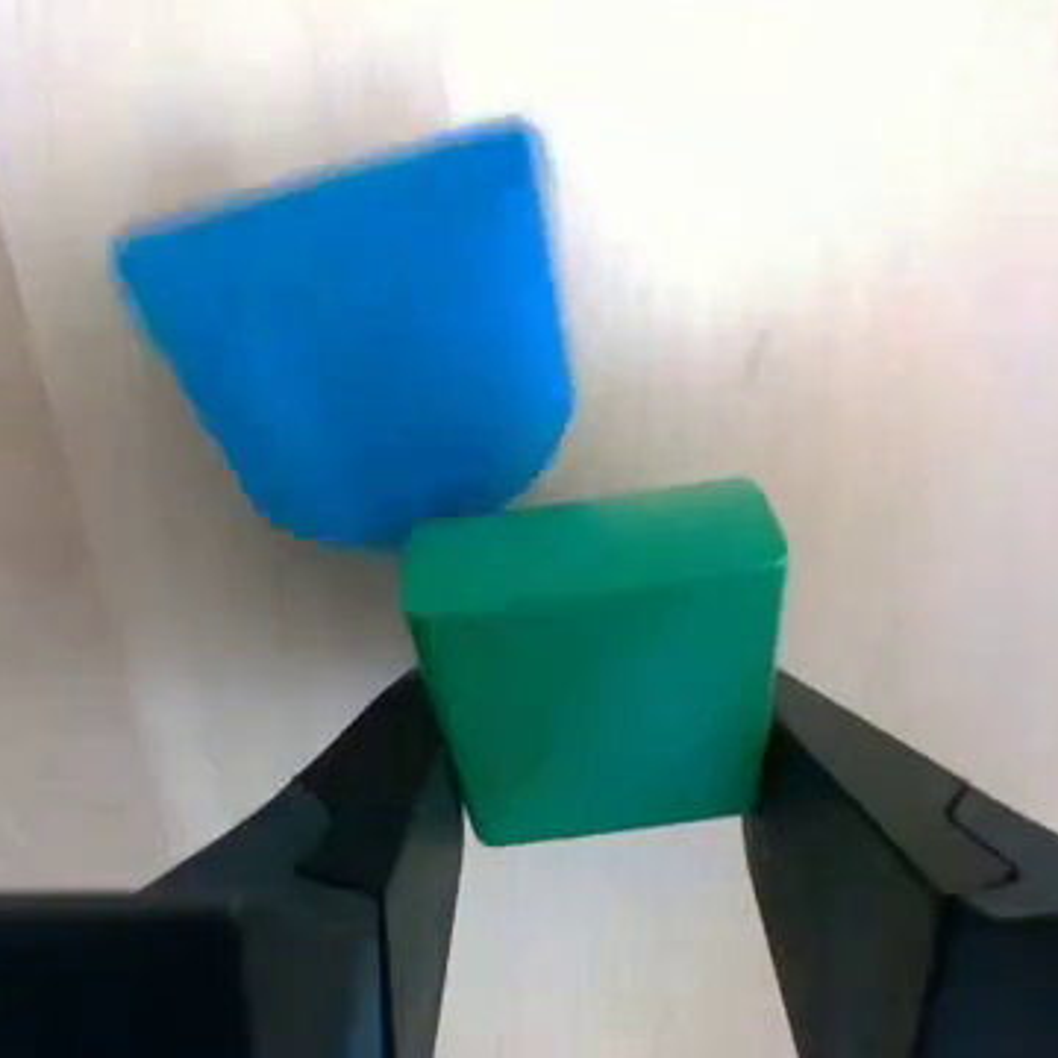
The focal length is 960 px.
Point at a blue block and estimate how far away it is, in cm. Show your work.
Location: (345, 298)
Edge pixels: (199, 408), (556, 299)
Size in the image = √((556 - 199)² + (408 - 299)²) = 373 px
True size ≈ 3.7 cm
Distance from the camera = focal length × true size / size in the image = 960 × 3.7 / 373 = 9.5 cm
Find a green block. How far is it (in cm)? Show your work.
Location: (595, 606)
Edge pixels: (429, 690), (775, 640)
Size in the image = √((775 - 429)² + (690 - 640)²) = 350 px
True size ≈ 2.9 cm
Distance from the camera = focal length × true size / size in the image = 960 × 2.9 / 350 = 8.0 cm
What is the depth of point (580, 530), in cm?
8.0
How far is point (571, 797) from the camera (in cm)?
9.0
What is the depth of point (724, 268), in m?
0.10
